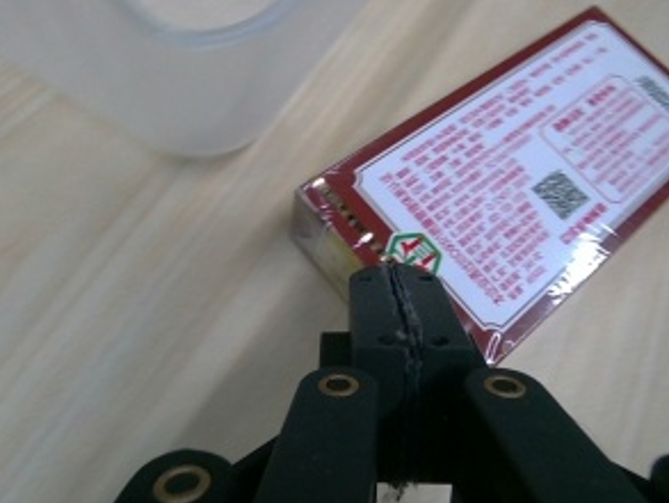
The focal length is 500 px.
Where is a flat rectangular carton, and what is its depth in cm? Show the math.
Position in the image: (514, 195)
Edge pixels: (441, 100), (601, 263)
Size in the image = sqrt((601 - 441)**2 + (263 - 100)**2) = 228 px
Real size ~ 5.7 cm
Distance from the camera = focal length * real size / size in the image = 500 * 5.7 / 228 = 12.5 cm
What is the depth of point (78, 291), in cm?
12.0
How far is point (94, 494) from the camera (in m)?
0.10
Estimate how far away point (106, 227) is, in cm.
12.7
